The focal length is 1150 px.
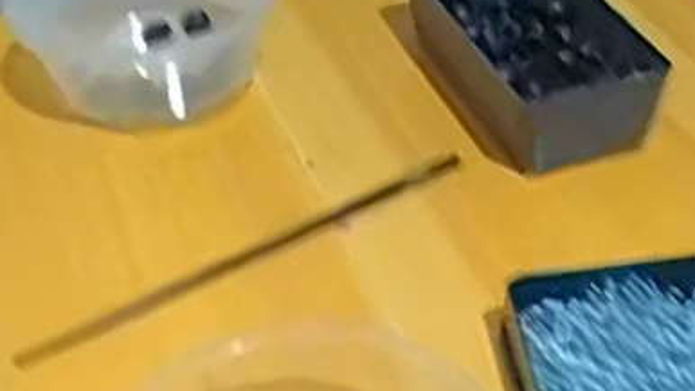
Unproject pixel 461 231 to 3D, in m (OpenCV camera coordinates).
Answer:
(0.057, 0.018, 0.572)

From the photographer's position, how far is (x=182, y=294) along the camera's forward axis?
55.0 cm

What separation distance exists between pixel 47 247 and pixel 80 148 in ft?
0.27

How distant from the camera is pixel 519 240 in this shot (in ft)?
1.88

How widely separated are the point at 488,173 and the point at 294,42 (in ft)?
0.62

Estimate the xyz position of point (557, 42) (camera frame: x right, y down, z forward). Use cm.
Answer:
(11.5, -8.4, 62.4)

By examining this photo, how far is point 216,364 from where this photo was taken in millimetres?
511

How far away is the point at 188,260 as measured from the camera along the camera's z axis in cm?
56.8

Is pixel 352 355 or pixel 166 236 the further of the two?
pixel 166 236

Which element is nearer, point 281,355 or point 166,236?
point 281,355

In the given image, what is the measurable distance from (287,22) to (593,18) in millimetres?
215

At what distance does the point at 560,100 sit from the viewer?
585 mm

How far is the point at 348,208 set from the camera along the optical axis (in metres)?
0.59

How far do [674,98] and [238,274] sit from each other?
0.28m

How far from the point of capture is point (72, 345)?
53.1 cm

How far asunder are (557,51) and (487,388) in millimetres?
218

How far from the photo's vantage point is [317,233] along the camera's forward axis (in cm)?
57.8

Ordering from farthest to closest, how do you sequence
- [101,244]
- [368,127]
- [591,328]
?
[368,127]
[101,244]
[591,328]

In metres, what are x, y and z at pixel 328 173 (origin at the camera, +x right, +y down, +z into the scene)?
(-0.010, -0.011, 0.614)

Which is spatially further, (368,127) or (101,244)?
(368,127)

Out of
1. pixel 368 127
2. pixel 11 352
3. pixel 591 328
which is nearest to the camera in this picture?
pixel 591 328

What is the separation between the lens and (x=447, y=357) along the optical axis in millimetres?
500

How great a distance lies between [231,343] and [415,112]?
20.2 centimetres
